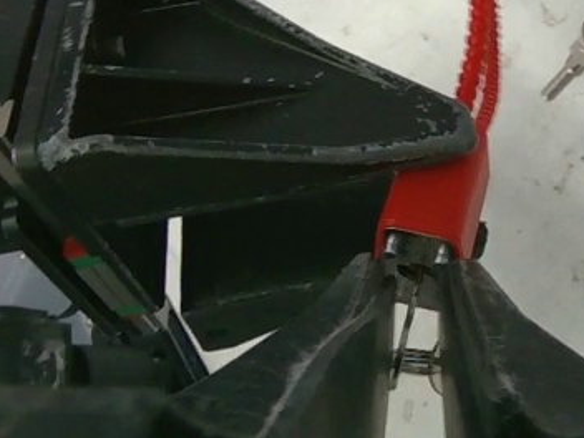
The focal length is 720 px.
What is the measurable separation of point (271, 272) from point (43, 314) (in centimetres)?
34.6

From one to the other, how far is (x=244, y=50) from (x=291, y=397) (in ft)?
0.36

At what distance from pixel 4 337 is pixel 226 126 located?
13.74 inches

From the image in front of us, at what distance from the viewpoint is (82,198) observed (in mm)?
147

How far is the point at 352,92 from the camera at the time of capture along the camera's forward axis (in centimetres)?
15.6

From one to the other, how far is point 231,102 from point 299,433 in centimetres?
10.1

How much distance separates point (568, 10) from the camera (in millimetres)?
337

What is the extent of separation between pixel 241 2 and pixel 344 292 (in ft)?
0.27

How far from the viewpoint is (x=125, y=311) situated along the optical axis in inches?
7.24

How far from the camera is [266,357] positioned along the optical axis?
95 mm

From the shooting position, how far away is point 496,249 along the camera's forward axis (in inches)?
13.79

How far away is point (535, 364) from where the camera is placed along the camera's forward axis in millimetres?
85

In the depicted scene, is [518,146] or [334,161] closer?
[334,161]

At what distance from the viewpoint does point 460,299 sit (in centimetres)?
11.8

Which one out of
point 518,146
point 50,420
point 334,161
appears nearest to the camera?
point 50,420

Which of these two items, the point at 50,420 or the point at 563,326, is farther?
the point at 563,326

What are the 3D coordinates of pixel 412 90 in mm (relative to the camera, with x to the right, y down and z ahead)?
(26, -28, 153)

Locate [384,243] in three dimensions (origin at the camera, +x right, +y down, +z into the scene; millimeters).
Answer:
(19, 5, 146)

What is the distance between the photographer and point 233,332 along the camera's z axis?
192 millimetres

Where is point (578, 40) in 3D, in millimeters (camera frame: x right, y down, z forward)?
(139, -87, 328)

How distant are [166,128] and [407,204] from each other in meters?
0.06

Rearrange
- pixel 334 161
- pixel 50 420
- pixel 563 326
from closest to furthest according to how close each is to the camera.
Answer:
pixel 50 420 < pixel 334 161 < pixel 563 326
